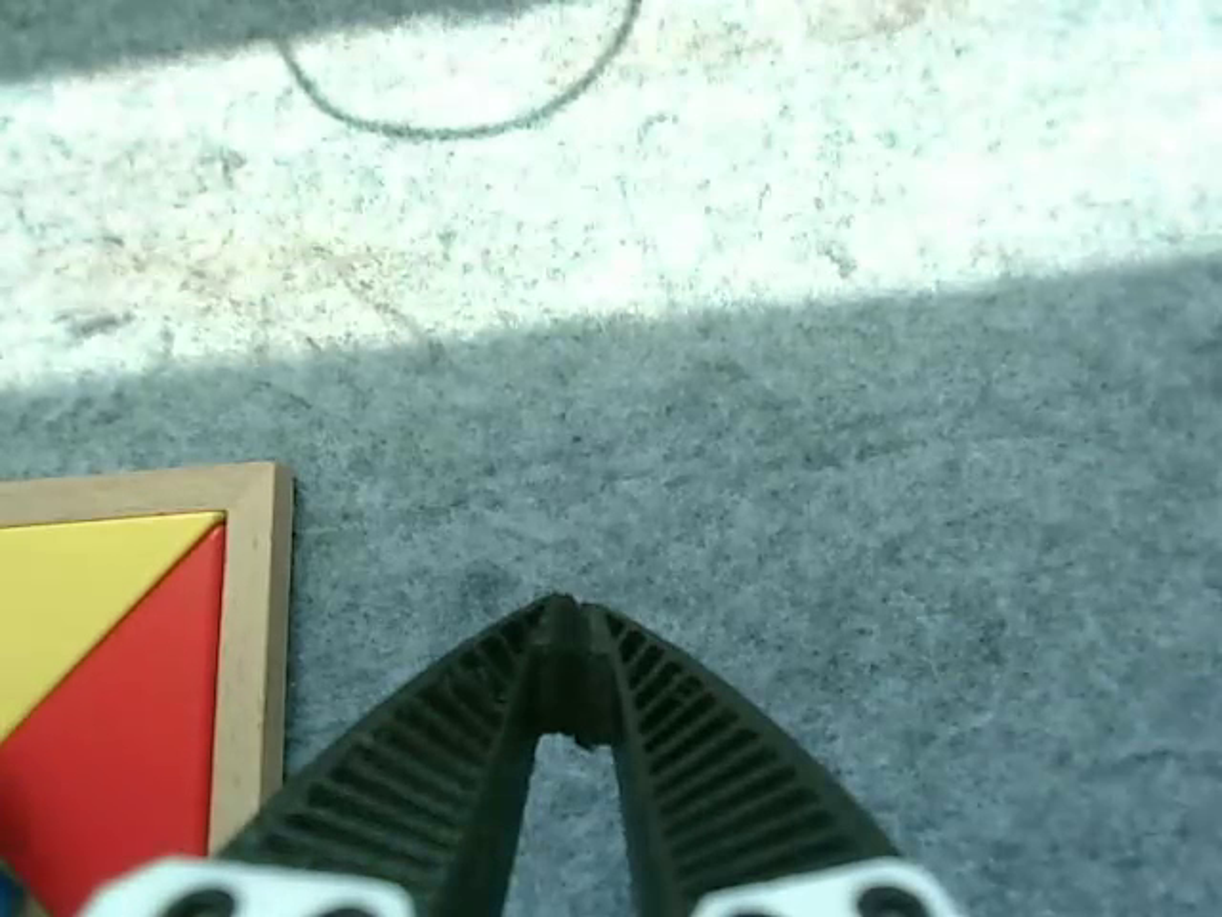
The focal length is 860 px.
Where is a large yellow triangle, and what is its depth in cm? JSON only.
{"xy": [73, 577], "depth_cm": 16.8}
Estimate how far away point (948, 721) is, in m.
0.16
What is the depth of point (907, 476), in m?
0.17
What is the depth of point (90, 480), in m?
0.17
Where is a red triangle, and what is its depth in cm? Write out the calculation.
Pixel: (107, 765)
Opposite edges: (31, 714), (212, 725)
Apparent size = sqrt((212 - 31)^2 + (725 - 714)^2) = 181 px
True size ≈ 3.5 cm
Distance from the camera = focal length * true size / apparent size = 860 * 3.5 / 181 = 16.6 cm
